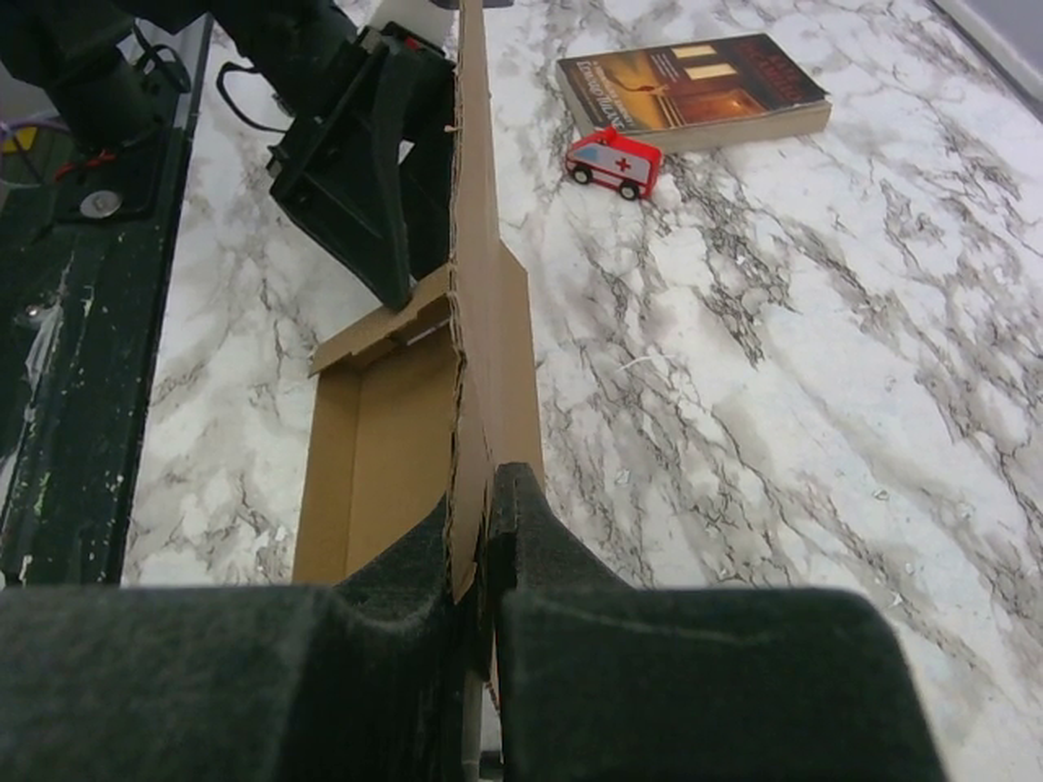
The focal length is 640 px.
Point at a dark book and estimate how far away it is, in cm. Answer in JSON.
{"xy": [726, 90], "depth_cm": 52.5}
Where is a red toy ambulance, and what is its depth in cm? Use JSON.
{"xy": [607, 158], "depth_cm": 46.8}
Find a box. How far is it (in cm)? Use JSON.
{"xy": [426, 398], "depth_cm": 34.9}
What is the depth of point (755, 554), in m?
0.339
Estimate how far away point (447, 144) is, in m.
0.352
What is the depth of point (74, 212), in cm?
47.1
